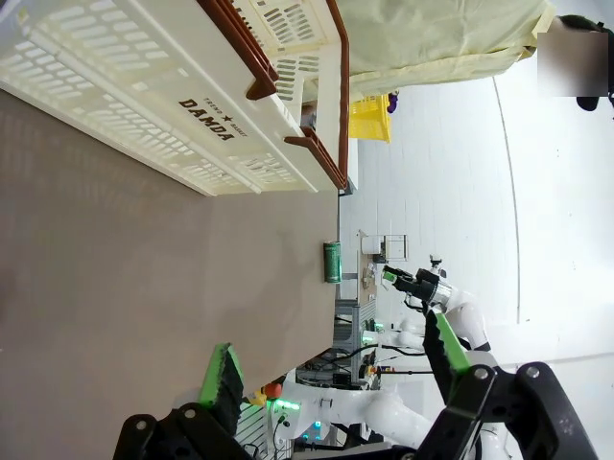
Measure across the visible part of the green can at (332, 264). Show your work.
True span ≈ 13.6 cm
Opposite edges: (332, 241), (333, 283)
Apparent span = √((333 - 332)² + (283 - 241)²) = 42 px
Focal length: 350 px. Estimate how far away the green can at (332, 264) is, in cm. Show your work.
Distance = focal length · true span / apparent span = 350 · 13.6 / 42 = 113.3 cm
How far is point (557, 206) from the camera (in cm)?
351.2
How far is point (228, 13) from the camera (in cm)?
15.4
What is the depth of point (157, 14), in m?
0.144
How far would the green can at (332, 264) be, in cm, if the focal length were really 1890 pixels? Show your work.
Distance = focal length · true span / apparent span = 1890 · 13.6 / 42 = 612.0 cm
